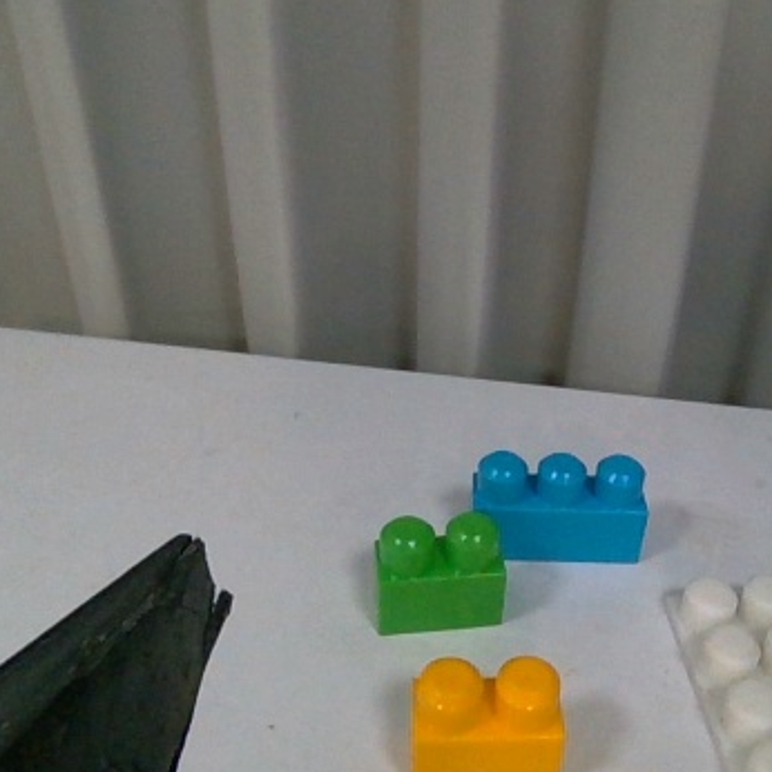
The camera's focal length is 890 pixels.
(1) If the green two-stud brick at 440,574 had been mistakenly moved to exactly where the blue three-stud brick at 561,507 is, which way would it need to go back in the image, right or left?
Solution: left
(2) Suppose you tipped the photo onto its side so its top edge faced right. Which of the green two-stud brick at 440,574 or the yellow block at 489,728 would sit nearer the right edge?
Solution: the green two-stud brick
(3) From the camera's view, which side of the blue three-stud brick at 561,507 should I push, right or left, to slide it toward the green two-stud brick at 440,574?
Solution: right
